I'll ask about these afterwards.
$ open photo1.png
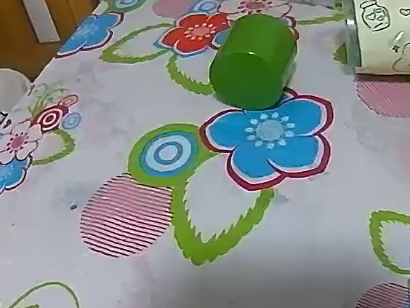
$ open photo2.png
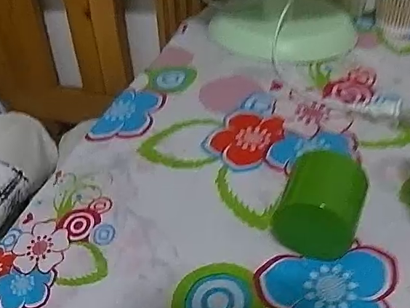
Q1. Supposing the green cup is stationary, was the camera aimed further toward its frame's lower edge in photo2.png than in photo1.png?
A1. no

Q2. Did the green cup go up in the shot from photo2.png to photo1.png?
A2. yes

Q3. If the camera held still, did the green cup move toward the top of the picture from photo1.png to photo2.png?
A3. no

